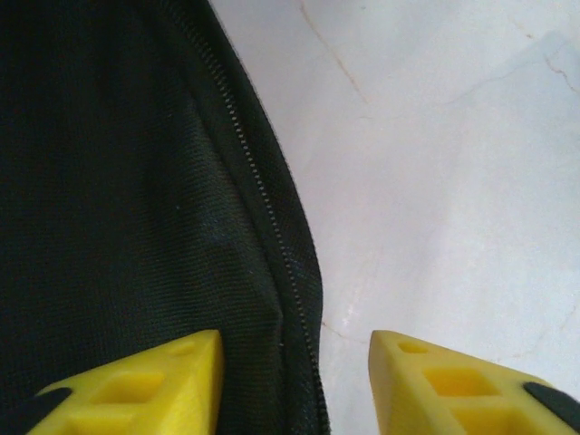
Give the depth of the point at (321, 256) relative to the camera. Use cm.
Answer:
17 centimeters
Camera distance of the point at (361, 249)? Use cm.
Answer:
17 centimeters
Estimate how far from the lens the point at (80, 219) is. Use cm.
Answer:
12 centimeters
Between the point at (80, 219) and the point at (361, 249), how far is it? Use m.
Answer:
0.12 meters
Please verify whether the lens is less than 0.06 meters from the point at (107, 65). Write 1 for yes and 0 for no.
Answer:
0
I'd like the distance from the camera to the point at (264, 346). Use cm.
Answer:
10 centimeters
